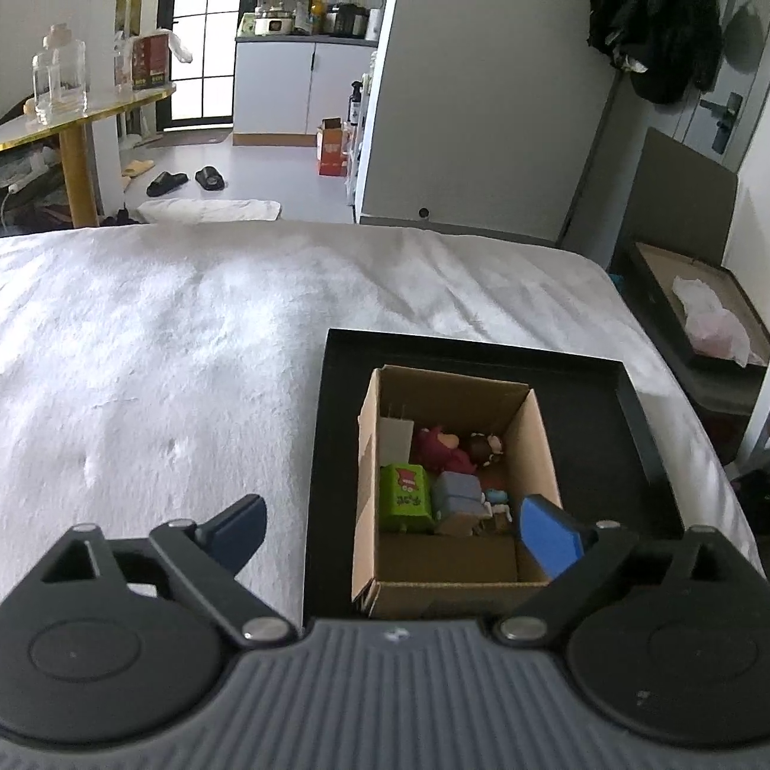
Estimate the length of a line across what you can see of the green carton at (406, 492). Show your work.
True span ≈ 5.5 cm
Edge pixels: (406, 463), (406, 532)
Span in pixels = 532 - 463 = 69 px
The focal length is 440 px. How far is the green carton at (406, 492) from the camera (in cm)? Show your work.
Distance from the camera = focal length × true span / span in pixels = 440 × 5.5 / 69 = 35.1 cm
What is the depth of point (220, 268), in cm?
61.2
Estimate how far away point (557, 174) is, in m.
1.510
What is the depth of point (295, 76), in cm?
198.3
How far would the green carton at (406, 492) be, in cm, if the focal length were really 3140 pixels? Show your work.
Distance from the camera = focal length × true span / span in pixels = 3140 × 5.5 / 69 = 250.3 cm
